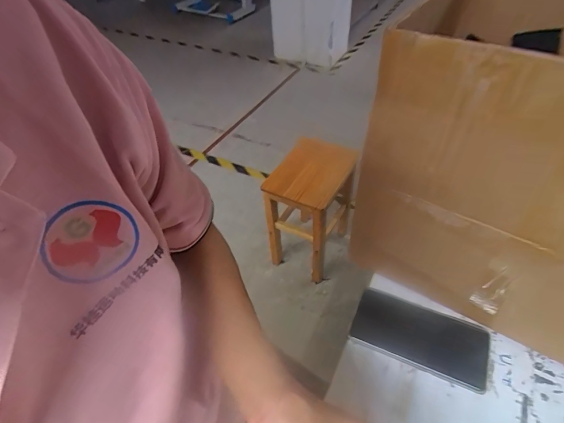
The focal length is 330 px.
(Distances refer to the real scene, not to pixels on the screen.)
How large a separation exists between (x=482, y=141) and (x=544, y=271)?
0.148 m

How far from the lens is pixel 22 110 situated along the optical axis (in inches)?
6.33

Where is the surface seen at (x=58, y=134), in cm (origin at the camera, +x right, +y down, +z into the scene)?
(-10.7, -3.7, 16.9)

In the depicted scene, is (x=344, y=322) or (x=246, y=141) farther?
(x=246, y=141)

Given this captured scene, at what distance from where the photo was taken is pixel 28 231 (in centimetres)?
13.4

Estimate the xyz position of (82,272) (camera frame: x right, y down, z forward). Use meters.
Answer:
(-0.108, 0.033, 0.190)

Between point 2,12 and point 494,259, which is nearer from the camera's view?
point 2,12

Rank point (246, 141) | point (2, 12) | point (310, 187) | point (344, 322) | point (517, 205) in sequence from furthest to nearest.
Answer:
1. point (246, 141)
2. point (344, 322)
3. point (310, 187)
4. point (517, 205)
5. point (2, 12)

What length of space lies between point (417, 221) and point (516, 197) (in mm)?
100

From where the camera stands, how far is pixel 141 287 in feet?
0.702

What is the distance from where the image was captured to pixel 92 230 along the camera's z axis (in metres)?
0.189

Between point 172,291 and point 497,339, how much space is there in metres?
0.397

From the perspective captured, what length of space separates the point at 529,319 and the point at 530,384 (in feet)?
0.256

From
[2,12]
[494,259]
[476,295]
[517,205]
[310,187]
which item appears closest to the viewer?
[2,12]

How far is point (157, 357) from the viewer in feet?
0.747

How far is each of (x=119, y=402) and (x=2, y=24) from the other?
0.206 metres

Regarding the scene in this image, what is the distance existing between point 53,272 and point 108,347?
5.7 cm

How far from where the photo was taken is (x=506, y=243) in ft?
0.996

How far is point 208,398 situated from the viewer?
0.291 metres

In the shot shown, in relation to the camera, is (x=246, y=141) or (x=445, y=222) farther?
(x=246, y=141)

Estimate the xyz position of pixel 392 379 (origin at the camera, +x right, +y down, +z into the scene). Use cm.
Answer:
(12.9, 19.4, 37.1)

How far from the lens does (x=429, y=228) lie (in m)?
0.351

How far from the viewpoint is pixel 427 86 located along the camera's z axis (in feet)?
0.846
